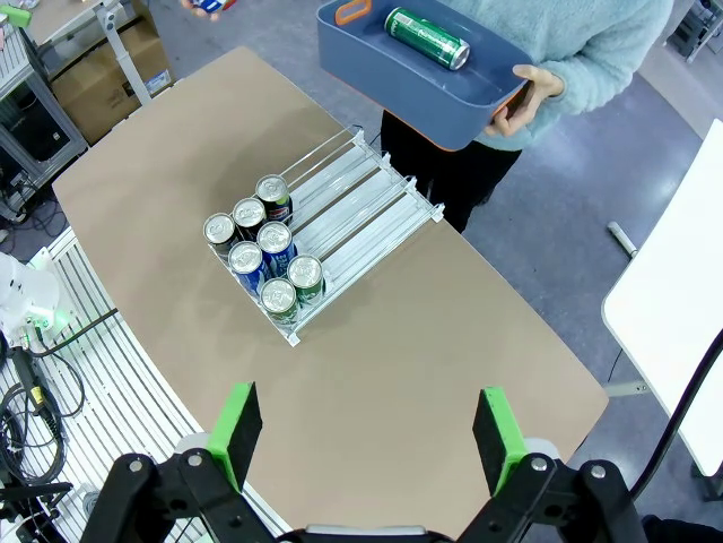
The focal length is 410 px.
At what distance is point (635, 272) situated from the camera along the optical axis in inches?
30.99

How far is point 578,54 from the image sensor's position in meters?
0.559

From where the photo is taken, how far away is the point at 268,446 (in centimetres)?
64.2

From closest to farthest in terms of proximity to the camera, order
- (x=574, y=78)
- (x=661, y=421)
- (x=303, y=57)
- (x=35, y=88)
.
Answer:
(x=574, y=78) < (x=35, y=88) < (x=661, y=421) < (x=303, y=57)

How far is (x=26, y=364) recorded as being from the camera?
0.714 meters

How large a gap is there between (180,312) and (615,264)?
197.5cm

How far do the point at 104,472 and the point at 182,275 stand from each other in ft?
1.619

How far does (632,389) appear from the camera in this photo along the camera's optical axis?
901 millimetres

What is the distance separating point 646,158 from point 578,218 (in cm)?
83.4

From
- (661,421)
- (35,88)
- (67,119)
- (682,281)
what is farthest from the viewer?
(661,421)

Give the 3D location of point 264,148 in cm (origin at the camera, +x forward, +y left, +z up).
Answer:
(80.2, 19.6, 28.0)

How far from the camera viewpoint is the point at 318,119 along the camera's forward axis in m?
0.832

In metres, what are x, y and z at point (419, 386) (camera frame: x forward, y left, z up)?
(0.686, -0.105, -0.178)

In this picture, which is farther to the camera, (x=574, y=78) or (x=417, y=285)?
(x=417, y=285)

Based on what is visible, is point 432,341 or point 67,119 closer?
point 432,341

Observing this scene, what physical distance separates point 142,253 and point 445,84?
2.077 feet

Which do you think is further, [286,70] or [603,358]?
[286,70]

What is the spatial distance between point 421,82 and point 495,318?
17.56 inches

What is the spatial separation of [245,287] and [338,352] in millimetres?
193

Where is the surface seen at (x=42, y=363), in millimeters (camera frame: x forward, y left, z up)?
(762, 770, -195)

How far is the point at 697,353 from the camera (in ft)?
2.435

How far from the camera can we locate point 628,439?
154.7 cm

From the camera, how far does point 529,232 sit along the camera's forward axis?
1801 mm
